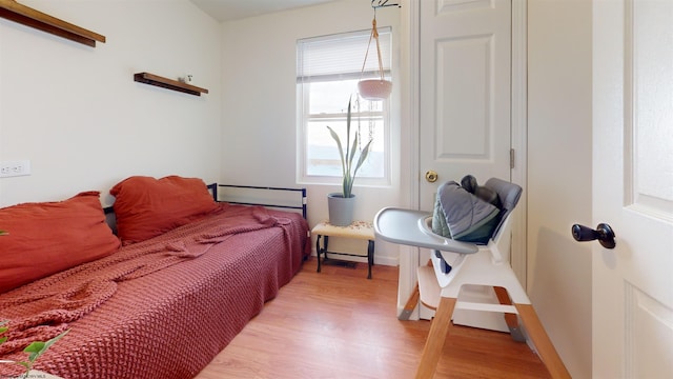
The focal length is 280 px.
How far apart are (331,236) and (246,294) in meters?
1.13

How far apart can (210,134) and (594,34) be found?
10.4ft

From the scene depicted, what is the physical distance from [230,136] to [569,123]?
3.02 m

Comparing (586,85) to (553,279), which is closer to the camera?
(586,85)

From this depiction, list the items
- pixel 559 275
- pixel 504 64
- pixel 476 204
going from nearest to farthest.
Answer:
pixel 476 204 < pixel 559 275 < pixel 504 64

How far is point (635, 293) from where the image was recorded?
22.5 inches

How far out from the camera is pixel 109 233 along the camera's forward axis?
1.74 m

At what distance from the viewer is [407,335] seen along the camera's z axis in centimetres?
167

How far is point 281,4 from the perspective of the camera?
2.79 meters

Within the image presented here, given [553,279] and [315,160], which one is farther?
[315,160]

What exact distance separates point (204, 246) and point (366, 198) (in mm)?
1539

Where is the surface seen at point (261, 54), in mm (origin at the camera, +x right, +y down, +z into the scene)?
(-818, -1469, 3020)

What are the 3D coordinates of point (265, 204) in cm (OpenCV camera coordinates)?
(-80, 17, 313)

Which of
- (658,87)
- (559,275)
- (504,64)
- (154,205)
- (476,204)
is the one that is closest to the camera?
(658,87)

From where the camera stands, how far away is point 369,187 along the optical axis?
2762mm

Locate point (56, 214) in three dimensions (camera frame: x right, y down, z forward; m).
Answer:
(-1.53, 0.13, 1.51)

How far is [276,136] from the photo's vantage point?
3023mm

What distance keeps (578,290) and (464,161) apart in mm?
823

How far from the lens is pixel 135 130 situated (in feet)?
7.45

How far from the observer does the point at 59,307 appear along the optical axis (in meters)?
1.09

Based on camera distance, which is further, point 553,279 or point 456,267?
point 553,279

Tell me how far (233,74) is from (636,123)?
131 inches

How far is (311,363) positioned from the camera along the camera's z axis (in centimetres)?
144
